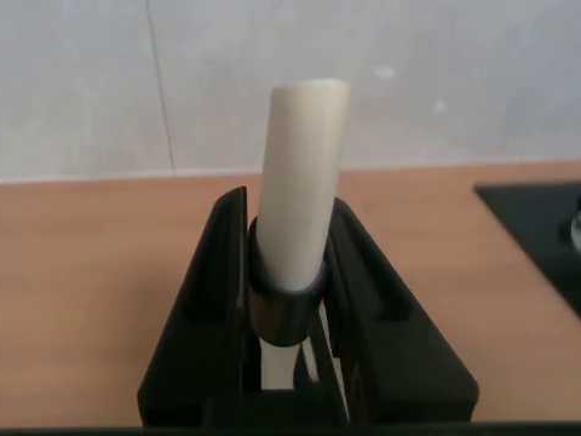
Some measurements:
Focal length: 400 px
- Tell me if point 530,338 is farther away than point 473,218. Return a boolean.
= False
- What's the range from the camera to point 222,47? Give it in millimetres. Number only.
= 578
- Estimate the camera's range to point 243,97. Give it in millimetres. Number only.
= 634
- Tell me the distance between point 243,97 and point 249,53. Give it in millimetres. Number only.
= 70
